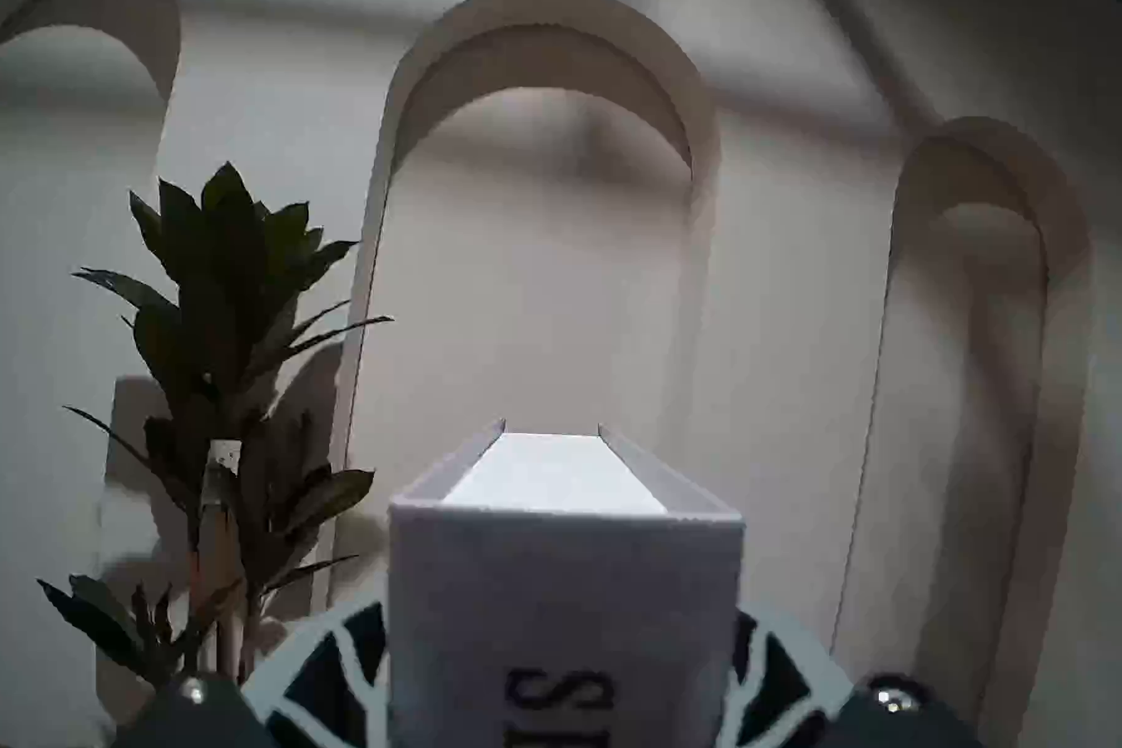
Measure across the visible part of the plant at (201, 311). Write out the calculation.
Physical size ≈ 71.5 cm
Edge pixels: (131, 195), (326, 519)
Apparent size = √((326 - 131)² + (519 - 195)²) = 378 px
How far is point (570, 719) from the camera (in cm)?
7.6
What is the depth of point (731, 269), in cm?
142.3
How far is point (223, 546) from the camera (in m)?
1.184
